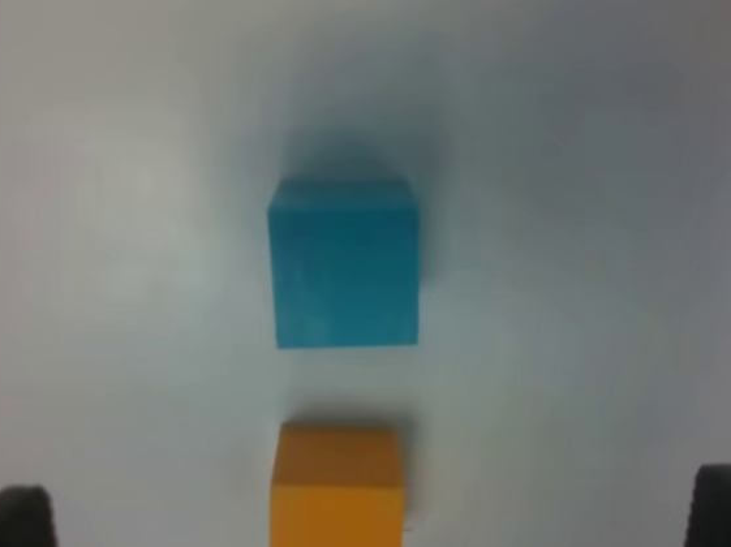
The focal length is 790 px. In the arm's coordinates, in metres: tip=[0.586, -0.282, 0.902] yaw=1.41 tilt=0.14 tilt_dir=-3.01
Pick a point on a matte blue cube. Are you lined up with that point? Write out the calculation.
Matte blue cube: at (344, 237)
Spot straight below the gripper: (350, 323)
Error right in the image ≈ -0.002 m
Error up in the image ≈ 0.024 m
Image right, in the arm's axes = (cos(yaw), sin(yaw)) = (cos(1.41), sin(1.41)) = (0.160, 0.987)
Image up, in the arm's axes = (-sin(yaw), cos(yaw)) = (-0.987, 0.160)
Move = error right × image right + error up × image up = -0.002 × (0.160, 0.987) + 0.024 × (-0.987, 0.160) = (-0.024, 0.002) m
New position = tip + move = (0.586, -0.282) + (-0.024, 0.002) = (0.562, -0.280) m
Distance to move = √((-0.024)² + 0.002²) = 0.024 m
Lined up (within 0.02 m)? 0.024 ≥ 0.02, so no
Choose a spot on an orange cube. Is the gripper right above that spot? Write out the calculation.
Orange cube: at (339, 481)
Spot straight below the gripper: (350, 323)
Error right in the image ≈ -0.003 m
Error up in the image ≈ -0.051 m
Image right, in the arm's axes = (cos(yaw), sin(yaw)) = (cos(1.41), sin(1.41)) = (0.160, 0.987)
Image up, in the arm's axes = (-sin(yaw), cos(yaw)) = (-0.987, 0.160)
Move = error right × image right + error up × image up = -0.003 × (0.160, 0.987) + (-0.051) × (-0.987, 0.160) = (0.050, -0.011) m
New position = tip + move = (0.586, -0.282) + (0.050, -0.011) = (0.636, -0.293) m
Distance to move = √(0.050² + (-0.011)²) = 0.051 m
Lined up (within 0.02 m)? 0.051 ≥ 0.02, so no
